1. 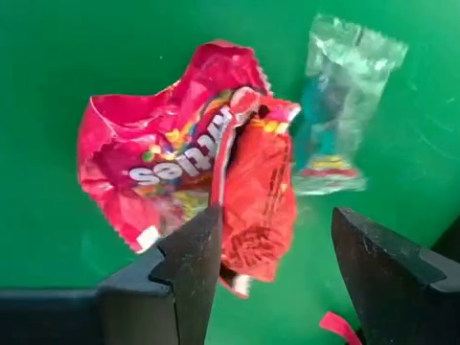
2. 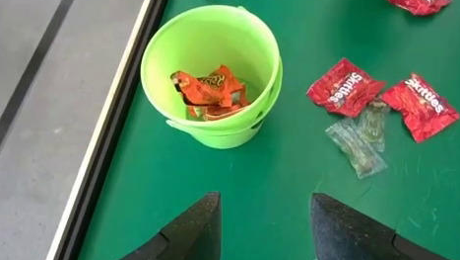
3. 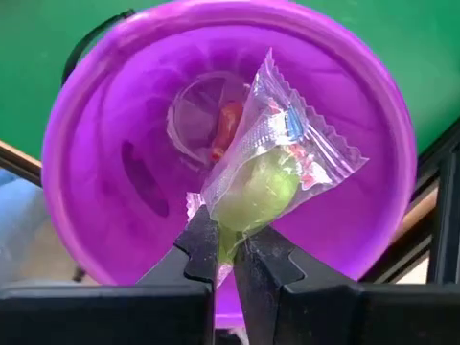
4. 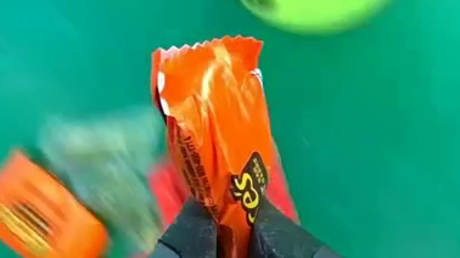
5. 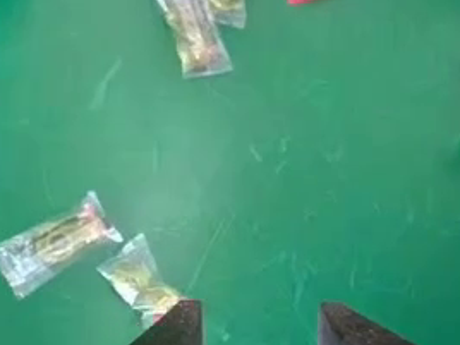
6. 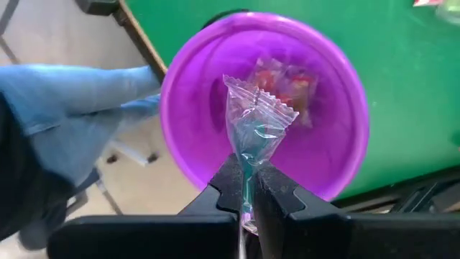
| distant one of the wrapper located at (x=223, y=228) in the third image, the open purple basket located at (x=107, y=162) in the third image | the open purple basket |
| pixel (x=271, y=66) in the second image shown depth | 36.3 centimeters |
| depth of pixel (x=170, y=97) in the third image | 24.7 centimeters |
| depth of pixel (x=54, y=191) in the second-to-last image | 36.3 centimeters |
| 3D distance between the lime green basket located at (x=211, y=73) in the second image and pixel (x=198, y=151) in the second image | 10.4 centimeters |
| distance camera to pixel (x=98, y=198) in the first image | 12.1 centimeters |
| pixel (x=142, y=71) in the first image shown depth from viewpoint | 11.6 centimeters |
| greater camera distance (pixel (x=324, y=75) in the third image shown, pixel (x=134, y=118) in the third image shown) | pixel (x=134, y=118) in the third image shown |
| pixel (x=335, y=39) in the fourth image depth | 23.9 centimeters |
